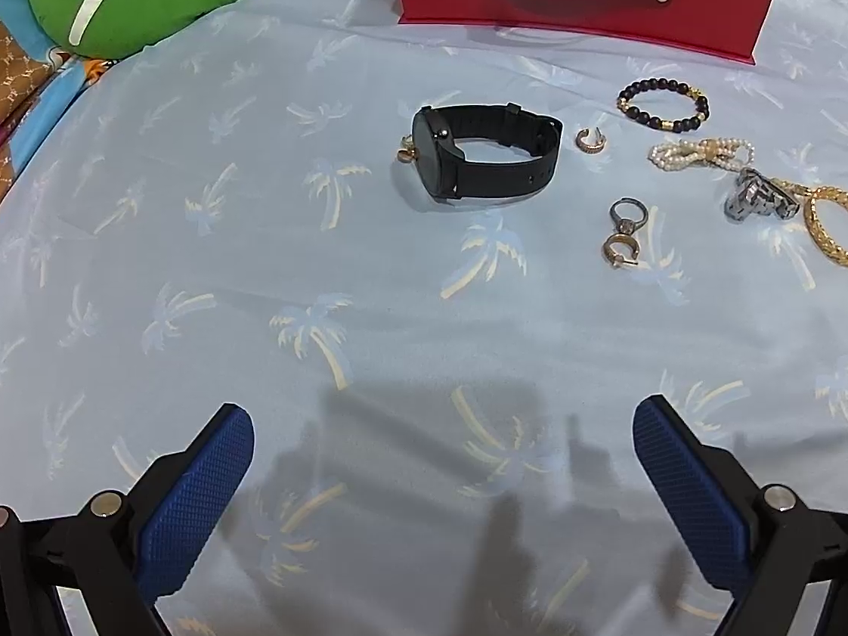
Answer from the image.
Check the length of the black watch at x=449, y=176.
94 mm end to end.
